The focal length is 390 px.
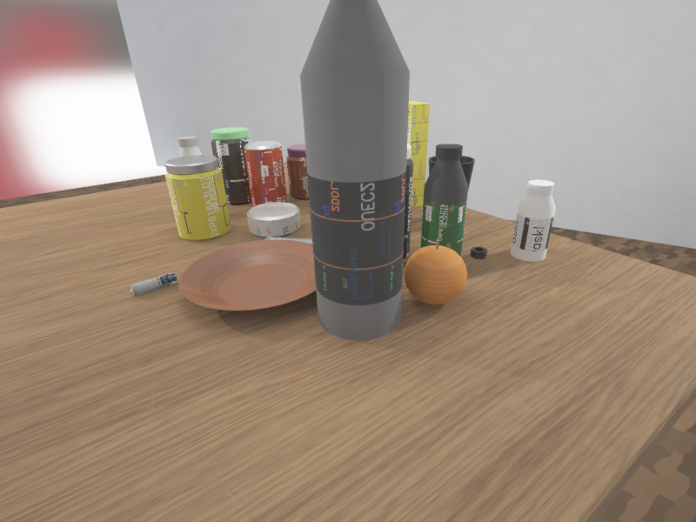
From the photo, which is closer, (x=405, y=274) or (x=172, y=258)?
(x=405, y=274)

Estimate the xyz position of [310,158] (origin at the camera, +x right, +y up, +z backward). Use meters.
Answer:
(-0.031, 0.085, -0.325)

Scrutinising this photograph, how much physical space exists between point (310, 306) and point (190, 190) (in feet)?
0.92

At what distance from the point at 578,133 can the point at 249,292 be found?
2.69 meters

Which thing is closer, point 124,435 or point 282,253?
point 124,435

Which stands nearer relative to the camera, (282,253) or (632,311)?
(632,311)

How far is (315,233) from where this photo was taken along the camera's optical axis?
13.93 inches

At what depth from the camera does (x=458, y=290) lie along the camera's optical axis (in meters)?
0.41

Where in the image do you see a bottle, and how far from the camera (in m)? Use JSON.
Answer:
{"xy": [534, 222], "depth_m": 0.495}

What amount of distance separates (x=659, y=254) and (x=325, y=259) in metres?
2.71

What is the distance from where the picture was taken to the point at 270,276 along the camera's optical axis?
49.4cm

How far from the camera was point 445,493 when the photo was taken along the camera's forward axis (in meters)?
0.24

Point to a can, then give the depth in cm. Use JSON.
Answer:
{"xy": [273, 219], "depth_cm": 60.2}

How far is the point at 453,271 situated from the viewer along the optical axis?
39.8 cm

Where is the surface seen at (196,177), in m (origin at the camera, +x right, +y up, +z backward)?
(-0.220, 0.121, -0.568)

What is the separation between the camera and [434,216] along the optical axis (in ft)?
1.52

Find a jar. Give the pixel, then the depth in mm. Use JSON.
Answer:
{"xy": [197, 197], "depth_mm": 579}

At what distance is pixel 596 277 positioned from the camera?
18.71 inches

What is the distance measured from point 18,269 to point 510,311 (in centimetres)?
64.5

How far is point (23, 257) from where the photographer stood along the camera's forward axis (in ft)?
1.90
